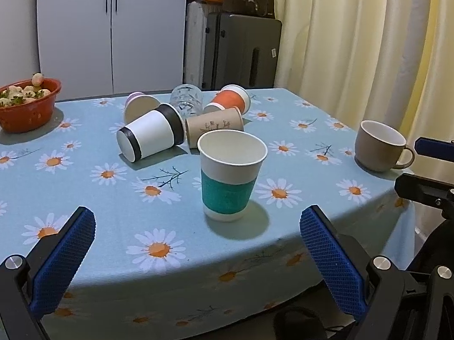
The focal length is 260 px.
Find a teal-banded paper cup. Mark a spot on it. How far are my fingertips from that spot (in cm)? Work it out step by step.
Where the fingertips would meet: pixel (198, 204), depth ≈ 13.1 cm
Teal-banded paper cup: pixel (231, 154), depth ≈ 30.4 cm
Ahead = object depth - fingertip depth = 30.4 - 13.1 = 17.3 cm
Right of the fingertips ≈ 3.9 cm
Down from the fingertips ≈ -1.4 cm
Total distance = √(ahead² + right² + down²) = √(17.3² + 3.9² + (-1.4)²) = 17.8 cm
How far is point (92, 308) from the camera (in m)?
0.218
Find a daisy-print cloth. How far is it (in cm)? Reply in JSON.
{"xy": [164, 273], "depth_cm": 22.7}
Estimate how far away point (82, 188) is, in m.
0.325
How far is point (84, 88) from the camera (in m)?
1.627
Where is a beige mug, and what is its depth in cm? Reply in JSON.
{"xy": [380, 145], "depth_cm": 36.2}
